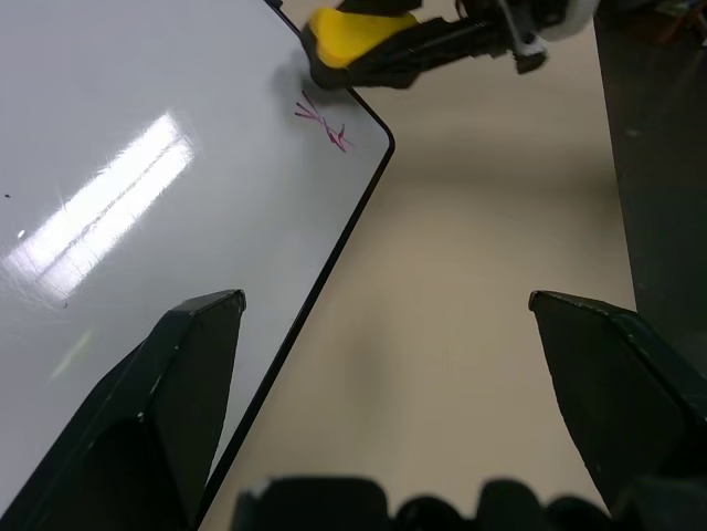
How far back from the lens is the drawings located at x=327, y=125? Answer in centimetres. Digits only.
22.5
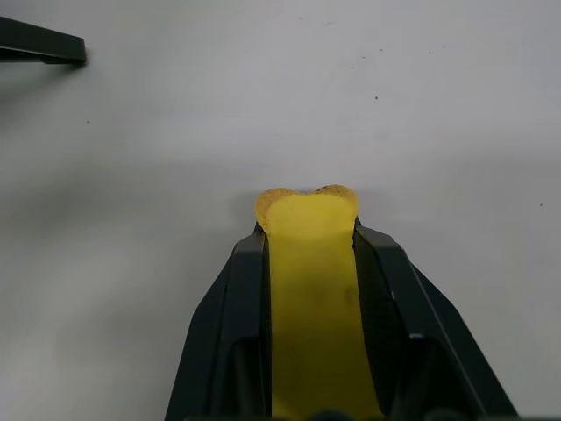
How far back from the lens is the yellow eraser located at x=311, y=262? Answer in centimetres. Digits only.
9.2
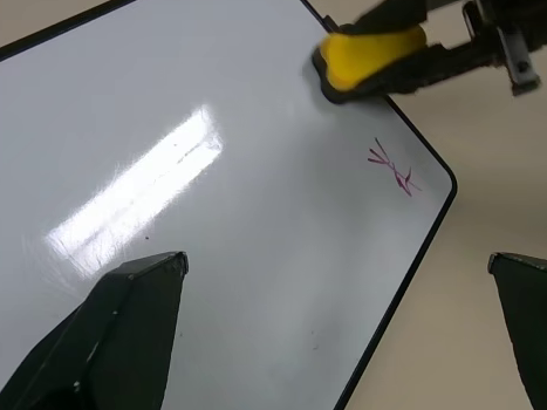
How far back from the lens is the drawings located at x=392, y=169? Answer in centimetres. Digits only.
26.2
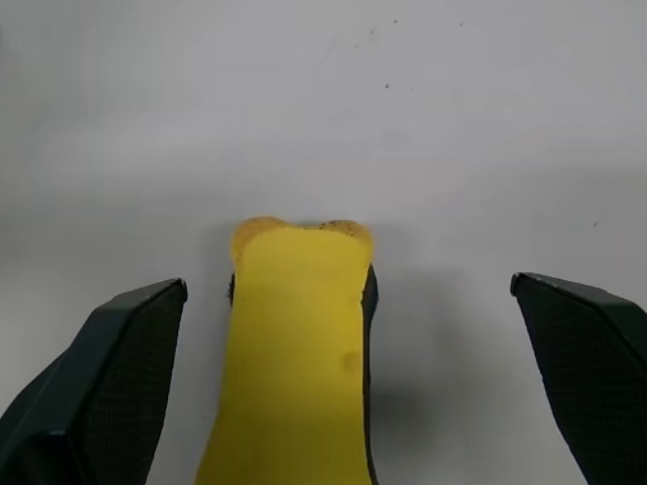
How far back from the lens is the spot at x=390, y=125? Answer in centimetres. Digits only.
15.7
